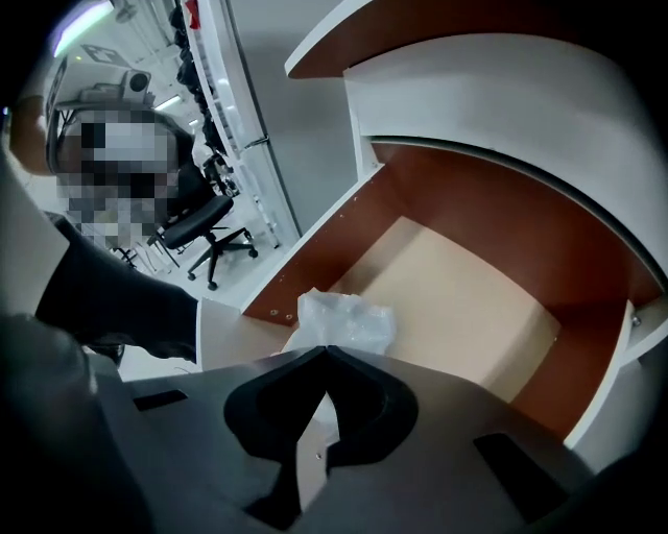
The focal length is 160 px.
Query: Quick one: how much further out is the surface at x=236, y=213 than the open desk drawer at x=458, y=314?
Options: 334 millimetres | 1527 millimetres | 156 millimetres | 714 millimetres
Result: 1527 millimetres
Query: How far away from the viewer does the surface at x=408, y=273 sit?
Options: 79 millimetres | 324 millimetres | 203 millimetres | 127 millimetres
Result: 203 millimetres
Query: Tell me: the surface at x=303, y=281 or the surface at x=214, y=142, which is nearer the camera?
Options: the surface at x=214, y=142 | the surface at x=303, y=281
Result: the surface at x=303, y=281
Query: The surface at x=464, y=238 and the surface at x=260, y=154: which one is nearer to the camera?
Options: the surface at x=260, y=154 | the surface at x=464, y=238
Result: the surface at x=464, y=238
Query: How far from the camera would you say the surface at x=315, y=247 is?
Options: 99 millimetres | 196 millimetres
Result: 196 millimetres
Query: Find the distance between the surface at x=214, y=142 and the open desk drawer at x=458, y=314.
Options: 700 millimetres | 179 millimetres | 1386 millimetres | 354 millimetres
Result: 1386 millimetres
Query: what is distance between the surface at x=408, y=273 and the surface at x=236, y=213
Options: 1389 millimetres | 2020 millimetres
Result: 2020 millimetres
